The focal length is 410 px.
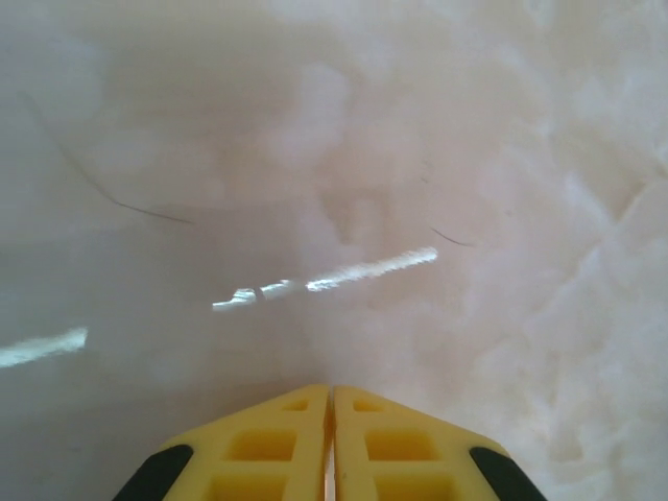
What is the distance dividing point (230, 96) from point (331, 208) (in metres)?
0.032

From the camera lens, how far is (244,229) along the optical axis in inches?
3.44

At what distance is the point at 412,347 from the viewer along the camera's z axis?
102 millimetres

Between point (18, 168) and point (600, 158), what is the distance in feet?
0.497

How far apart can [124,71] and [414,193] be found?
0.069 m

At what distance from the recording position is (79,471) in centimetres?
7.6

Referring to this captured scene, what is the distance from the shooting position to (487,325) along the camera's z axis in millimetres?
111

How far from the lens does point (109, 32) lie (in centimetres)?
7.8

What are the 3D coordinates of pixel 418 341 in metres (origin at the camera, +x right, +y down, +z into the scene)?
(0.023, 0.022, 0.103)

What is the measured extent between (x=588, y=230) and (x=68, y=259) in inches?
5.42

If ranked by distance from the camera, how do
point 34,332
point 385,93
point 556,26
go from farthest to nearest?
point 556,26, point 385,93, point 34,332

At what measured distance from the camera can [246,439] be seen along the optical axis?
0.071 metres

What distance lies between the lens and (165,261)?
8.2 centimetres

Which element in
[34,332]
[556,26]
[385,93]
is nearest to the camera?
[34,332]

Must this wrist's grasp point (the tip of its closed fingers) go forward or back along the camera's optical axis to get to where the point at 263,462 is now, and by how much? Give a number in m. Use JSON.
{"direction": "back", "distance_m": 0.034}

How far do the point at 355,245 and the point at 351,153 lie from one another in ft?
0.070

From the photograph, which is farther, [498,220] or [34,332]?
[498,220]

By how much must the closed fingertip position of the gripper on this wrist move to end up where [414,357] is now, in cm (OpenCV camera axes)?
(2.1, -0.8, 0.9)

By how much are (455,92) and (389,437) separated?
3.36 inches

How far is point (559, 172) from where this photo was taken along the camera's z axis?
0.120 meters

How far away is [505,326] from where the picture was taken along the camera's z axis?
0.113m

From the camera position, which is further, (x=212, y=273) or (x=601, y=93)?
(x=601, y=93)

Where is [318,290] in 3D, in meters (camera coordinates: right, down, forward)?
(-0.002, 0.008, 0.093)

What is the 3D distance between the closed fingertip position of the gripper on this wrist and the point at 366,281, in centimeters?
2.9

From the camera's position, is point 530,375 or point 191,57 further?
point 530,375

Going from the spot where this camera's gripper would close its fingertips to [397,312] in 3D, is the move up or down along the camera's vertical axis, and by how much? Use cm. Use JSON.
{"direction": "up", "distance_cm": 2.0}

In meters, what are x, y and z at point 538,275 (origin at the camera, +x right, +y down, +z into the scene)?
(0.061, 0.006, 0.118)
